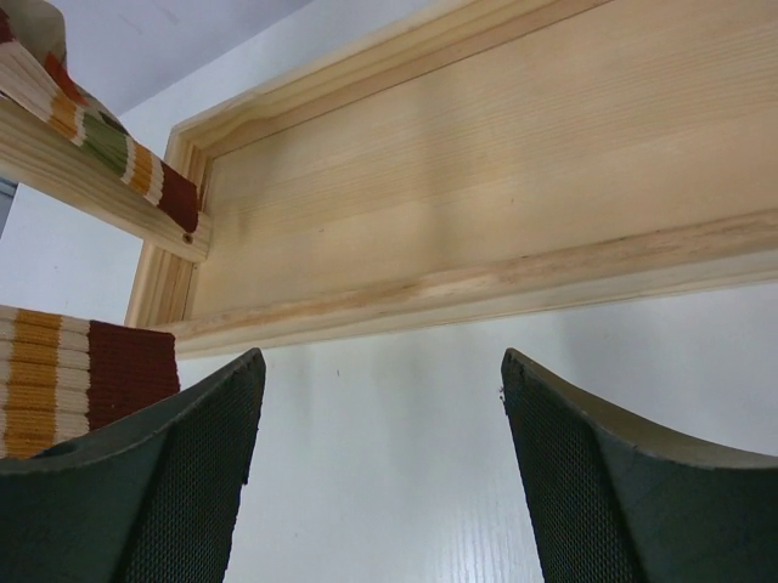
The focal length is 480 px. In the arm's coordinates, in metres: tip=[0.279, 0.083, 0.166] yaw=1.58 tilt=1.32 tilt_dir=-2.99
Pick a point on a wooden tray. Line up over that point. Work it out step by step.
Wooden tray: at (499, 157)
Spot straight below the gripper: (515, 423)
Error right in the picture ≈ 0.012 m, after correcting for the viewing angle (in raw pixels, the point is left of the landing spot)
Error up in the picture ≈ 0.182 m
Picture right, in the arm's axes = (cos(yaw), sin(yaw)) = (cos(1.58), sin(1.58)) = (-0.009, 1.000)
Picture up, in the arm's axes = (-sin(yaw), cos(yaw)) = (-1.000, -0.009)
Move = error right · picture right + error up · picture up = 0.012 · (-0.009, 1.000) + 0.182 · (-1.000, -0.009) = (-0.182, 0.010) m
Goal = tip + move = (0.279, 0.083) + (-0.182, 0.010) = (0.097, 0.093) m
Distance to move = √((-0.182)² + 0.010²) = 0.182 m
Lined up before the move (within 0.02 m)? 0.182 ≥ 0.02, so no
